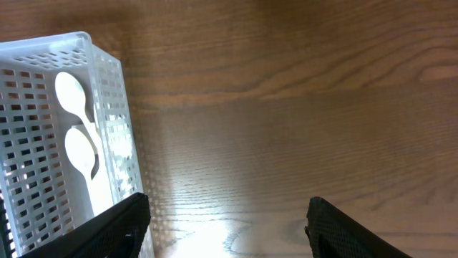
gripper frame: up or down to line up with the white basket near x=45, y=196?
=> Down
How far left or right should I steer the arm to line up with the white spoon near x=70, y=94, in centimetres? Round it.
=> Left 22 cm
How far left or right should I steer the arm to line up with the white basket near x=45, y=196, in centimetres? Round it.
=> Left 23 cm
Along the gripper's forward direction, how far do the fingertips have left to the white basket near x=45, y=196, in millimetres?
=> Approx. 157 mm
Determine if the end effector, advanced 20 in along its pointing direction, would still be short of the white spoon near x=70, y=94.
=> No
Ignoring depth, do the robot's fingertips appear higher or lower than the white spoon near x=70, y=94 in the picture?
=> Lower
